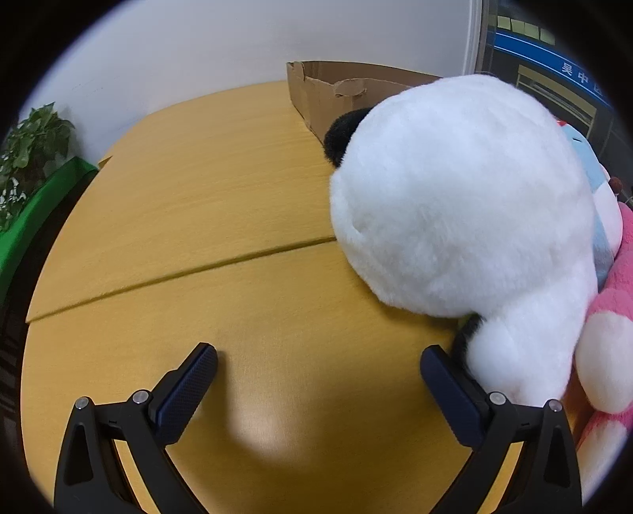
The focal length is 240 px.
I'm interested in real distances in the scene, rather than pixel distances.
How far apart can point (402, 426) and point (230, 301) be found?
0.119m

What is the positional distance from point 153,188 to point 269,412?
0.844 feet

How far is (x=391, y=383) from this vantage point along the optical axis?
0.111 m

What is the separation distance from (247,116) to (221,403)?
42.4 centimetres

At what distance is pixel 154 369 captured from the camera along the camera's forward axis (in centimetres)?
11.1

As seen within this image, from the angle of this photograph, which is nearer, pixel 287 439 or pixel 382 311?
pixel 287 439

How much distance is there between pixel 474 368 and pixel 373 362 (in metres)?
0.054

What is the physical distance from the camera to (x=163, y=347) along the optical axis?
12.0cm

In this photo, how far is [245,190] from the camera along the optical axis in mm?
202

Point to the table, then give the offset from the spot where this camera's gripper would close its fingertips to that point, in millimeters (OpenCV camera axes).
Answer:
(253, 427), offset (-31, 41, -32)

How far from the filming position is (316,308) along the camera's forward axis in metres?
0.138

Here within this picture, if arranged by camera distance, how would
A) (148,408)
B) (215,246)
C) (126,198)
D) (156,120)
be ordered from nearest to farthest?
(148,408), (215,246), (126,198), (156,120)

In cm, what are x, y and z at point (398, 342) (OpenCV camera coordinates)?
(4.4, 3.9, 12.5)

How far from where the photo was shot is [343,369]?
117 mm

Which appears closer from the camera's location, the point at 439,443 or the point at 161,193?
the point at 439,443

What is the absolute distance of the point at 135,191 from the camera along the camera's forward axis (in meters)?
0.219

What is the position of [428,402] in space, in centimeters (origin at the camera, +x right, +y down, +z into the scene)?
(5.8, 6.8, 10.4)

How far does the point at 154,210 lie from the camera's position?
193 millimetres
